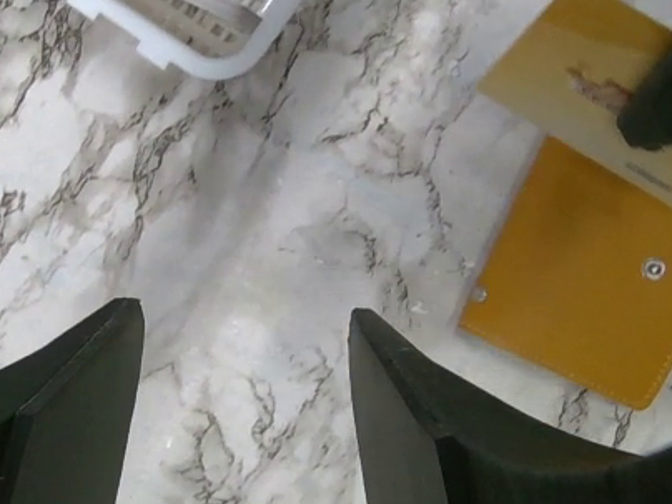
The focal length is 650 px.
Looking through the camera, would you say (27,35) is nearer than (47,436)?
No

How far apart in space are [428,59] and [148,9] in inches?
4.87

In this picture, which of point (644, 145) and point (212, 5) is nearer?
point (644, 145)

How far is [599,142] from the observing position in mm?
215

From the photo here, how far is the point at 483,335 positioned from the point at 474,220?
0.048 metres

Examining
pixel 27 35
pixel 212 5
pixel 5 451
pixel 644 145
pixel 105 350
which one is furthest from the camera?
pixel 27 35

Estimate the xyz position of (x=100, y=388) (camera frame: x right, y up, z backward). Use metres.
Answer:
(-0.042, -0.025, -0.114)

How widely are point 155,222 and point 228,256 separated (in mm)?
37

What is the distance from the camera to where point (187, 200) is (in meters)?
0.282

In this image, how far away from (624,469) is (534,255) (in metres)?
0.234

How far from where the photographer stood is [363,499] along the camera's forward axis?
0.918 ft

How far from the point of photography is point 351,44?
0.921ft

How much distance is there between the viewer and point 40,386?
0.091 meters

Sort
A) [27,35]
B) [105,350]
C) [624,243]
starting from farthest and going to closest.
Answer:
[27,35]
[624,243]
[105,350]

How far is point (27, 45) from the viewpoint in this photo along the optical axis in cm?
28.5

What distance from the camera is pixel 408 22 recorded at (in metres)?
0.280

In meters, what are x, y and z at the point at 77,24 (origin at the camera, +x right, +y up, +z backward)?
(-0.118, 0.104, -0.284)

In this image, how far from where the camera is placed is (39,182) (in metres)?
0.284

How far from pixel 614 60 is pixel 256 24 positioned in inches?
4.82

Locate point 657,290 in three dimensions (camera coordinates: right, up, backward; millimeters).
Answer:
(123, -15, -263)

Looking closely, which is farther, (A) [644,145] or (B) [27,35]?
(B) [27,35]

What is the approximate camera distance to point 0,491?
0.072 metres

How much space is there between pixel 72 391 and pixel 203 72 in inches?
6.66
